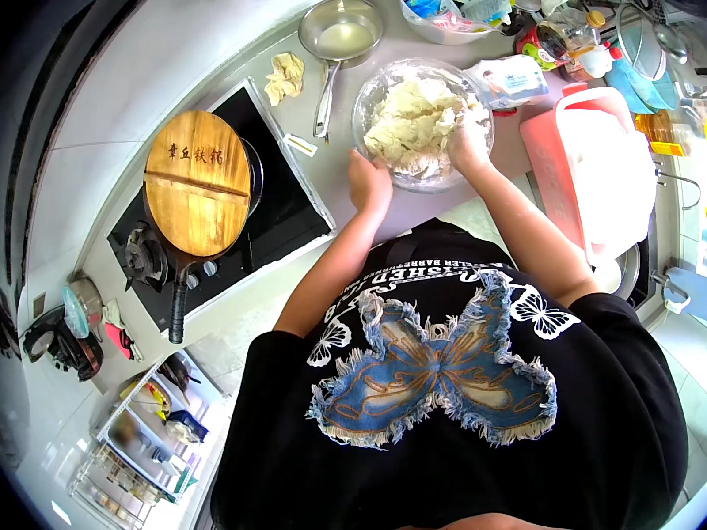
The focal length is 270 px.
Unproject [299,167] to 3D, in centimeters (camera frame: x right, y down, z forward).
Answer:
(-12.8, -22.4, 59.2)

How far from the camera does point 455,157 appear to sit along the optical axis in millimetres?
354

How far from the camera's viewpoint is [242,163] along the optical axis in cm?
43.9

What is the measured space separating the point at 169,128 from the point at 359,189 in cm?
43.9

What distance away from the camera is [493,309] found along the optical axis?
0.20 m

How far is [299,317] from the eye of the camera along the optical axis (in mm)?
356

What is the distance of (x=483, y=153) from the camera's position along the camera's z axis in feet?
1.14

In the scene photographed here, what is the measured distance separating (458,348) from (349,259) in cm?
22.6

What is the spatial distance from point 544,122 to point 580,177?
12.8 centimetres

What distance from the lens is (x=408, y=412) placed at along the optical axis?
0.17 m

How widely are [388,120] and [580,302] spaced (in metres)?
0.44

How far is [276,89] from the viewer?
49.9 centimetres

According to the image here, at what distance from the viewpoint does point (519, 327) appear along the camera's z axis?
170 mm

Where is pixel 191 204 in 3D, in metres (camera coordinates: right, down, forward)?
(-0.343, -0.125, 0.488)

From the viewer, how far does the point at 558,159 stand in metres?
0.38

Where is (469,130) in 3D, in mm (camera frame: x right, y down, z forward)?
(171, -203, 345)

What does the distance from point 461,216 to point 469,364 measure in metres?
1.36
